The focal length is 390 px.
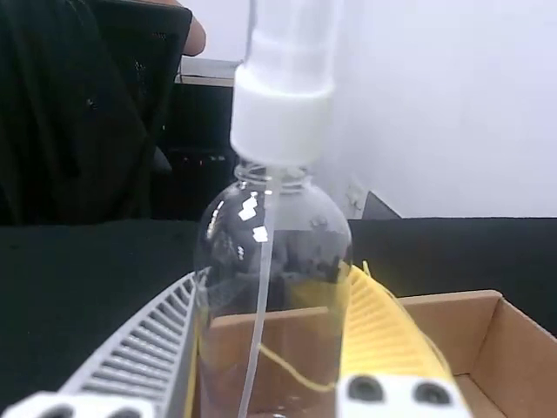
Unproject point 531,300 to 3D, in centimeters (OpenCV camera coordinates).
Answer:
(20.6, 7.5, 31.1)

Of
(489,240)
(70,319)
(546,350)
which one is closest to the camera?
(546,350)

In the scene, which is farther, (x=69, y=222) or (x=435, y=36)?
(x=435, y=36)

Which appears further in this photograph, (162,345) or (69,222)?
(69,222)

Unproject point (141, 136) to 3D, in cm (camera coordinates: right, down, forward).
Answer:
(-15.8, -8.5, 49.7)

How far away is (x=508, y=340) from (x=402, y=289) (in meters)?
0.12

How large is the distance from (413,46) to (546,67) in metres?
0.36

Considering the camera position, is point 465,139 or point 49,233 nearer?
point 49,233

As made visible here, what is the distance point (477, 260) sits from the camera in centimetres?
35.8

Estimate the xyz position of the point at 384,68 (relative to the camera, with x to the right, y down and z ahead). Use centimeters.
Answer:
(31.9, -37.3, 109.3)

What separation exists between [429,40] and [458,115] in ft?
0.67

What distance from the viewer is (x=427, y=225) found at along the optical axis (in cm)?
41.2

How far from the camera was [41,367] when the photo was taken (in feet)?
0.64

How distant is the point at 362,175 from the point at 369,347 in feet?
3.82

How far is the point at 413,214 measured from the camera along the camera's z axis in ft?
3.27

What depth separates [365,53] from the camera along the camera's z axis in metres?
1.18

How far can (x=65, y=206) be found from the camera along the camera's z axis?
1.574ft

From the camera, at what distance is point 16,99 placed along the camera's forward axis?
41.7 cm

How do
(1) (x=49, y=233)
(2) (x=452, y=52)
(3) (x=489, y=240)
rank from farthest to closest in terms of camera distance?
(2) (x=452, y=52), (3) (x=489, y=240), (1) (x=49, y=233)

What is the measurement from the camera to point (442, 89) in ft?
2.90

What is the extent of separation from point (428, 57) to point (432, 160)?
0.24 m

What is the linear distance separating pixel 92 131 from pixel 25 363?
32.0 centimetres

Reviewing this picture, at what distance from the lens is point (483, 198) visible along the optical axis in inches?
31.29
